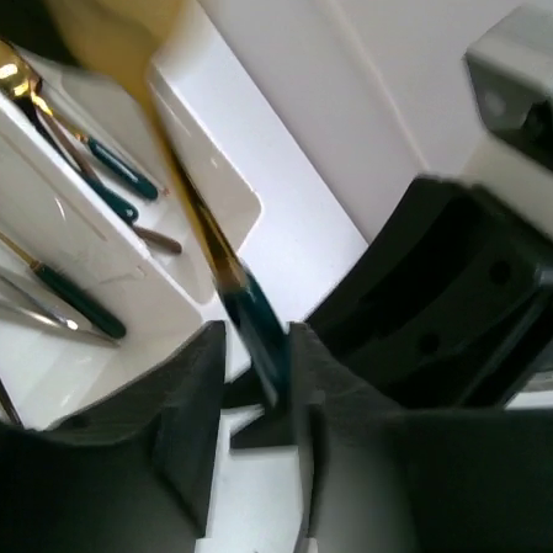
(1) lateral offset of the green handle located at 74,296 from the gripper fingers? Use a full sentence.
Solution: In the left-right direction, the green handle located at 74,296 is displaced from the claw by 14.0 cm left.
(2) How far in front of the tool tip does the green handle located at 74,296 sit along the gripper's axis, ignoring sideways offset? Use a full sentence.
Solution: In the gripper's forward direction, the gap from the tips to the green handle located at 74,296 measures 13.2 cm.
